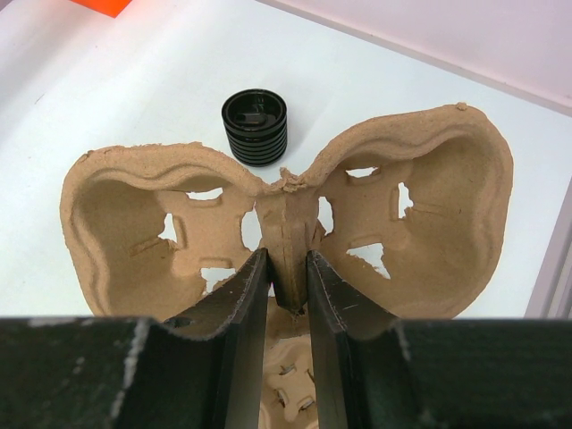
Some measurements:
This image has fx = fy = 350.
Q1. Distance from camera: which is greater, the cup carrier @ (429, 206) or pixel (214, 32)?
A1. Pixel (214, 32)

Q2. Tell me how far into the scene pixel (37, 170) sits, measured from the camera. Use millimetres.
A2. 569 mm

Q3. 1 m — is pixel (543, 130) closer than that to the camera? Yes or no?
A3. Yes

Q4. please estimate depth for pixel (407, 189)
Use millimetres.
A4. 184 mm

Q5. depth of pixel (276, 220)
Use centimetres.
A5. 14.0 cm

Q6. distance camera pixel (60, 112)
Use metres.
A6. 0.610 m

